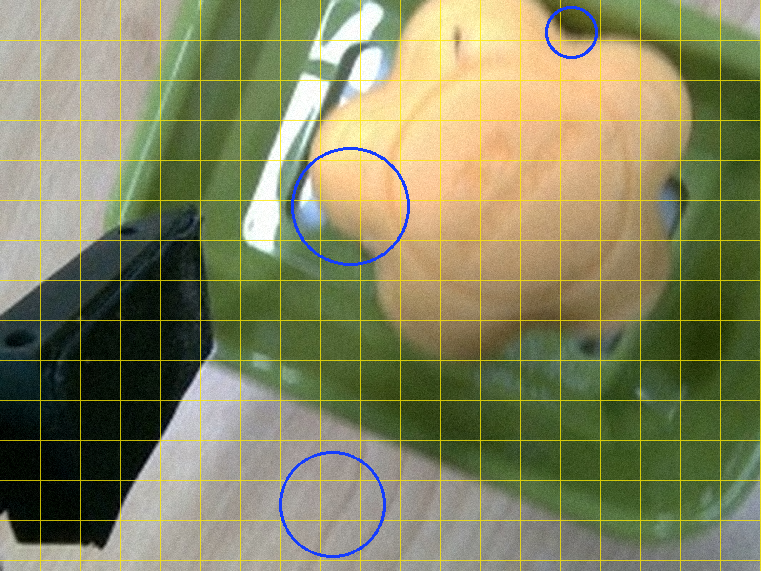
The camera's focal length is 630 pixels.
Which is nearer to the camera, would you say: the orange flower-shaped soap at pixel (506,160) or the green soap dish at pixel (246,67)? That's the orange flower-shaped soap.
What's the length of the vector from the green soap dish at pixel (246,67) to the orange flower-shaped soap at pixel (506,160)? My estimate is 5.7 cm.
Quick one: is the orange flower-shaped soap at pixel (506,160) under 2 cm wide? Nope
